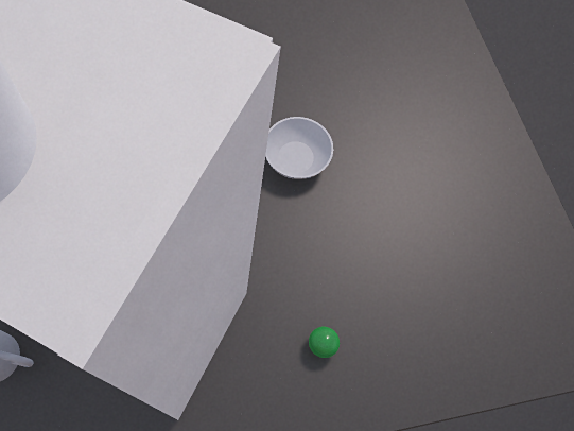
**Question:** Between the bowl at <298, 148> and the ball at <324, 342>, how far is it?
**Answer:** The actual distance between the ball at <324, 342> and the bowl at <298, 148> is close to 32.3 cm.

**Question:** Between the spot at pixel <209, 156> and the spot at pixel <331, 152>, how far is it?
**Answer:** The actual distance between the spot at pixel <331, 152> and the spot at pixel <209, 156> is close to 61.7 cm.

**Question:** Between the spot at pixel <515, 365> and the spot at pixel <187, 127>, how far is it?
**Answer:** The actual distance between the spot at pixel <187, 127> and the spot at pixel <515, 365> is close to 70.2 cm.

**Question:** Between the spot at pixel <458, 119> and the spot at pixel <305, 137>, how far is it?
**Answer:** The actual distance between the spot at pixel <305, 137> and the spot at pixel <458, 119> is close to 26.2 cm.

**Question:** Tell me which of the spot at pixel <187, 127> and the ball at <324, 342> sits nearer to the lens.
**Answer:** Between the spot at pixel <187, 127> and the ball at <324, 342>, the lens is nearest to the spot at pixel <187, 127>.

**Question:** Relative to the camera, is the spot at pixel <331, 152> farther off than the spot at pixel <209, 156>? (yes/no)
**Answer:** yes

